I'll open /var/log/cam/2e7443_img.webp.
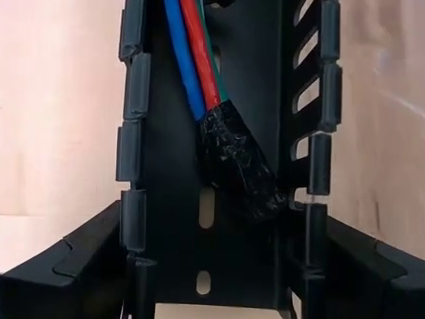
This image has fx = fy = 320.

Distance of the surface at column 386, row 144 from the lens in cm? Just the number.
11.9

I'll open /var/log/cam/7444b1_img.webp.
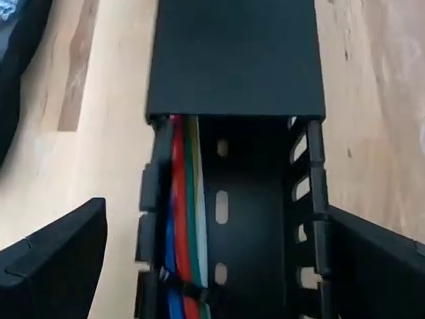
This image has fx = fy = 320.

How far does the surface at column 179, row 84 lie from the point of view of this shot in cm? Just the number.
9.4

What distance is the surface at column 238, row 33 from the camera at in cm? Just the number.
10.1

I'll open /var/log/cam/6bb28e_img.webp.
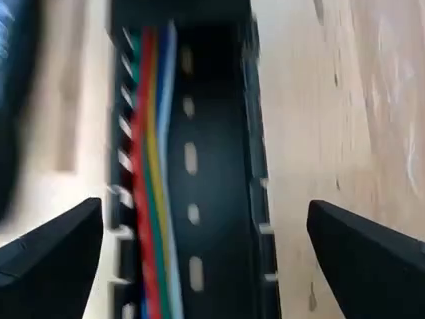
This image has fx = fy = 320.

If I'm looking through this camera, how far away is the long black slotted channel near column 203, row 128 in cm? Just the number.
14.0

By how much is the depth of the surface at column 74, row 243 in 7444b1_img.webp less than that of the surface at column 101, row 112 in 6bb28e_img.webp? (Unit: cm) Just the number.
7.8

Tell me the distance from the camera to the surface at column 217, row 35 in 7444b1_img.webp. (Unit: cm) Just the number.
10.1

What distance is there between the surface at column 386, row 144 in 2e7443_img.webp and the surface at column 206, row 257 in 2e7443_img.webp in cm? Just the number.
7.4

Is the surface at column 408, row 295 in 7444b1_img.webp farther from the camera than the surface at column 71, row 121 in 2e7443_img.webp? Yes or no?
no

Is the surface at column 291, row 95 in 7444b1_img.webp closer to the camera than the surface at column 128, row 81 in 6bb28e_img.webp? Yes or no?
yes

